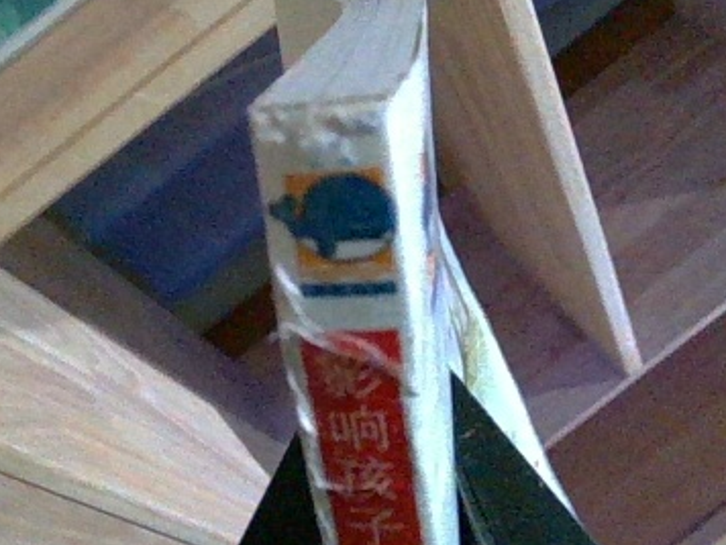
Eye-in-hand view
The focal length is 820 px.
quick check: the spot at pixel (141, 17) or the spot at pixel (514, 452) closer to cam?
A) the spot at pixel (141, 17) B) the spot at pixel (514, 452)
B) the spot at pixel (514, 452)
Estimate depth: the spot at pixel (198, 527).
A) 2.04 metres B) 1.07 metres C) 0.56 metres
C) 0.56 metres
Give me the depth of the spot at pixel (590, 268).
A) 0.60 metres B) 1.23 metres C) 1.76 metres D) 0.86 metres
A) 0.60 metres
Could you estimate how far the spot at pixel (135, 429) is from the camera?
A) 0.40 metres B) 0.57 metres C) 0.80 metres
B) 0.57 metres
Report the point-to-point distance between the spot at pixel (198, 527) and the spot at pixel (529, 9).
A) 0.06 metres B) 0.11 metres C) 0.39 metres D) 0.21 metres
C) 0.39 metres
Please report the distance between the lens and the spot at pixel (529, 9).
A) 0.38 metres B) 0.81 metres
A) 0.38 metres
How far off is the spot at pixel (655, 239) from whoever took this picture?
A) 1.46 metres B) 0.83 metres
B) 0.83 metres
